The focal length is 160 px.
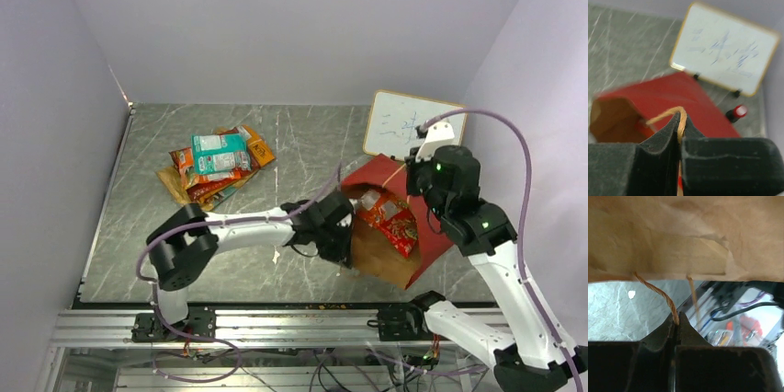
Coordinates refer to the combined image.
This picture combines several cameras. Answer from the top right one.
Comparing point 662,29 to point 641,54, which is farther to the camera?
point 662,29

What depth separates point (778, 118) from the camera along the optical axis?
0.508 metres

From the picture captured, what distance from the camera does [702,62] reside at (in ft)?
1.685

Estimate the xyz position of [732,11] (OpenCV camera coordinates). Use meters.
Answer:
(0.169, -0.316, 0.577)

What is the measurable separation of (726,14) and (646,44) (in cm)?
28.5

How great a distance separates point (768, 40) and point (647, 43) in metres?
0.405

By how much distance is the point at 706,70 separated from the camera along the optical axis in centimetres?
51.6

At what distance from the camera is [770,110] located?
1.789ft

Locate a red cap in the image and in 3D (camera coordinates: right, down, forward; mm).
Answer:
(739,111), at (149, 38, 447)

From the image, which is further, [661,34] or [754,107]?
[661,34]

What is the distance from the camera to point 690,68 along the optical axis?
0.517 metres

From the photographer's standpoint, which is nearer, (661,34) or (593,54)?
(593,54)

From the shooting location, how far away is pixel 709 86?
21.48 inches

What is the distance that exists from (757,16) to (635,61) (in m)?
0.471

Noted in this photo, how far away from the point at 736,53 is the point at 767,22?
0.757 feet

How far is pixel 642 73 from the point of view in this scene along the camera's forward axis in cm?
52.5

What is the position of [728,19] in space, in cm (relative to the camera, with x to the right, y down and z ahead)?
(13.1, -24.5, 49.1)

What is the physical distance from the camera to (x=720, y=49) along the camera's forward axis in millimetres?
506
